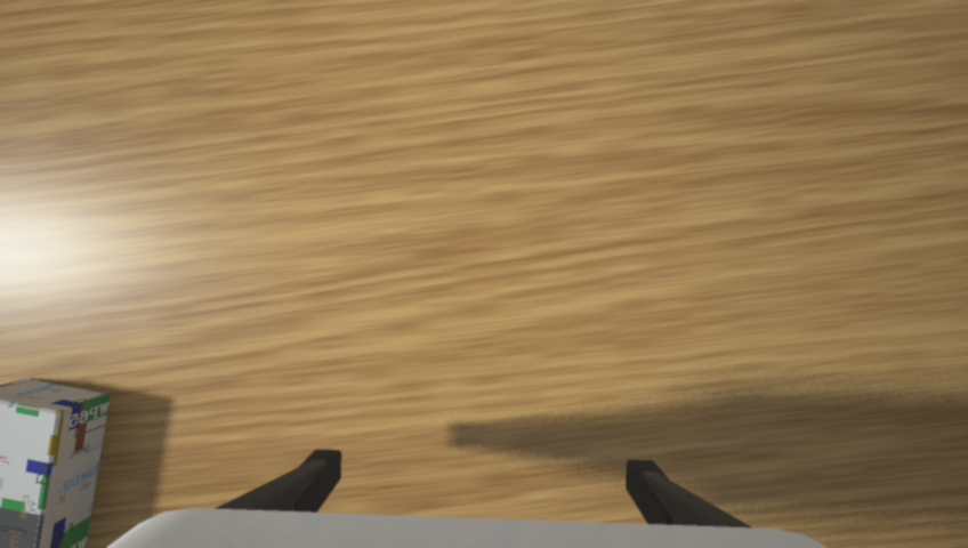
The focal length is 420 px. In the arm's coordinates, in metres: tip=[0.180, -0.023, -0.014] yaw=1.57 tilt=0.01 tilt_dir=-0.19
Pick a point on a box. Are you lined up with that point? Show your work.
Box: at (48, 462)
Spot straight below the gripper: (484, 432)
Gap right in the picture ≈ -0.156 m
Gap up in the picture ≈ -0.008 m
Picture right, in the arm's axes = (cos(yaw), sin(yaw)) = (cos(1.57), sin(1.57)) = (0.001, 1.000)
Picture up, in the arm's axes = (-sin(yaw), cos(yaw)) = (-1.000, 0.001)
Move = gap right × picture right + gap up × picture up = -0.156 × (0.001, 1.000) + (-0.008) × (-1.000, 0.001) = (0.008, -0.156) m
New position = tip + move = (0.180, -0.023) + (0.008, -0.156) = (0.188, -0.179) m
Length of the move = √(0.008² + (-0.156)²) = 0.156 m
Lined up (within 0.02 m)? 0.156 ≥ 0.02, so no
